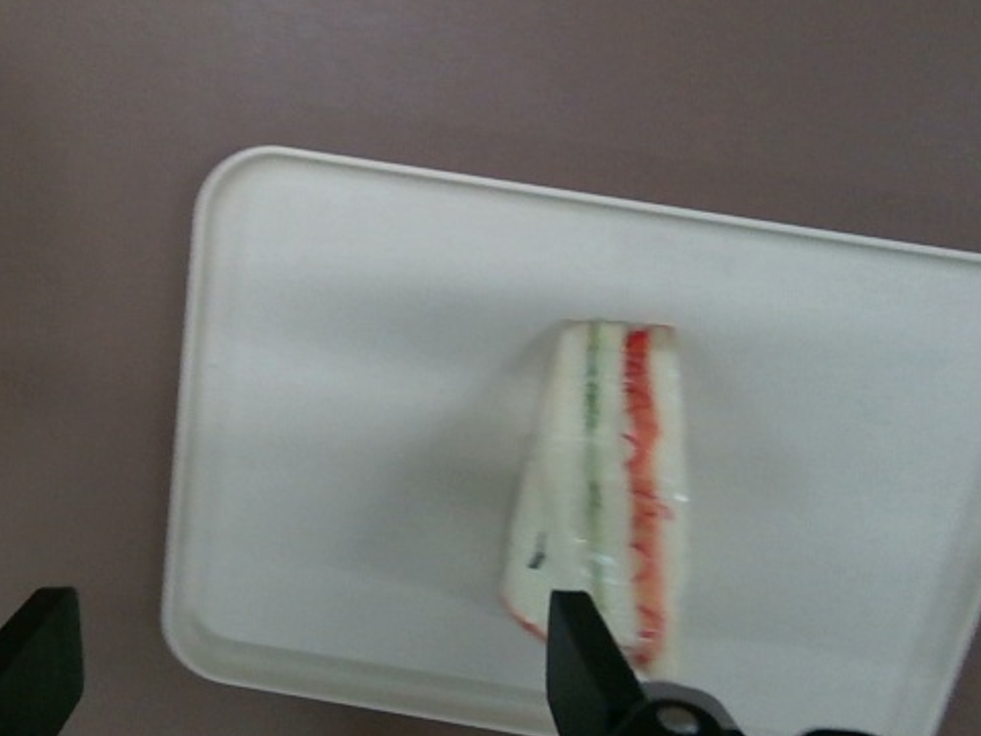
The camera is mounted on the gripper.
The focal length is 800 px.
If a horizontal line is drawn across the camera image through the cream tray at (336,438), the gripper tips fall below it.
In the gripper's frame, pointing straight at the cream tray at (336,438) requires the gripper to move down.
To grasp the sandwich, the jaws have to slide right.
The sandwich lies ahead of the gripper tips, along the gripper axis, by 144 millimeters.
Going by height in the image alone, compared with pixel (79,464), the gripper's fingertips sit lower.
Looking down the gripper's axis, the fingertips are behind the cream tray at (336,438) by 210 millimeters.
